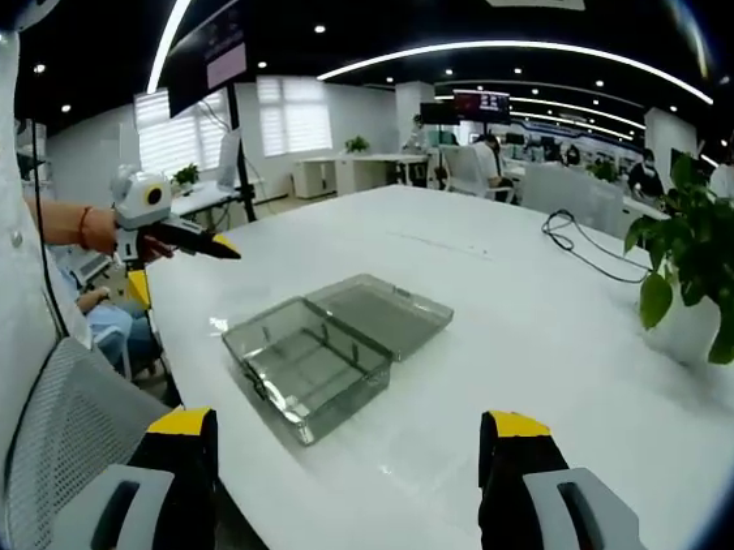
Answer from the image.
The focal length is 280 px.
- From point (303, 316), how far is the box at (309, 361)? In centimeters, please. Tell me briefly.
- They're about 6.9 centimetres apart.
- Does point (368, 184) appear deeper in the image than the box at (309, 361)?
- yes
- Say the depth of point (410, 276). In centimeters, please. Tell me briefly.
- About 48.2 centimetres.
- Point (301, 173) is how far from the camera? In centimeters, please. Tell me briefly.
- It's 462.5 centimetres away.
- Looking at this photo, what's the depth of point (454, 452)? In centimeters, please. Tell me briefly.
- Depth: 19.5 centimetres.
